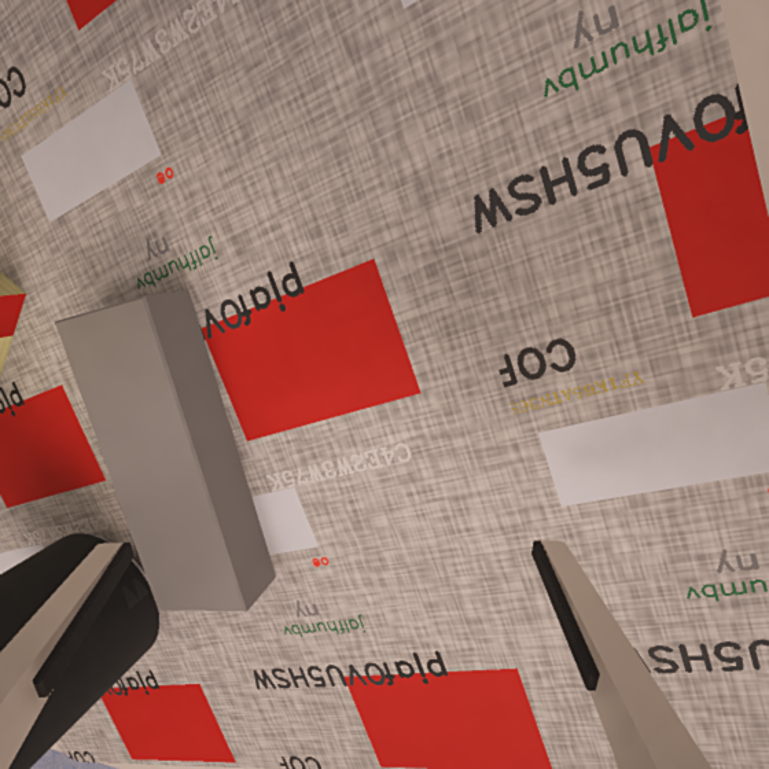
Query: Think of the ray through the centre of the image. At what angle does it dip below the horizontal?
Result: 66 degrees
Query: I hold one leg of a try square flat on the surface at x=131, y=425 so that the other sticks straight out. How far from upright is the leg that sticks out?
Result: 0 degrees
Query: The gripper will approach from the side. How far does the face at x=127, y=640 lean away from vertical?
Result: 0 degrees
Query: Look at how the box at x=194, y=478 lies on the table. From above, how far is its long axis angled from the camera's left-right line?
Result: 76 degrees
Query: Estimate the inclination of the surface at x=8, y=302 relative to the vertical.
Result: 0 degrees
